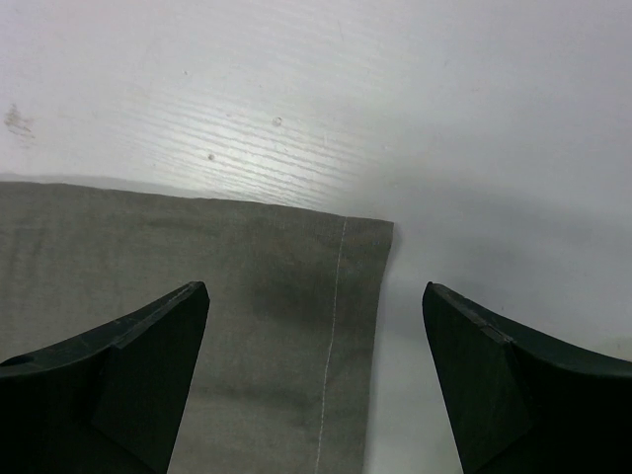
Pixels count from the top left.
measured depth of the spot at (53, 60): 0.197 m
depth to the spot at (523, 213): 0.189 m
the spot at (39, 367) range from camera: 0.067 m
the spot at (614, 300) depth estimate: 0.189 m
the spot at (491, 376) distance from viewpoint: 0.089 m
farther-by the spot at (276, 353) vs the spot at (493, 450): 0.114 m
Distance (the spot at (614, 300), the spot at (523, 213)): 0.062 m
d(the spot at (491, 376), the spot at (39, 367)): 0.092 m
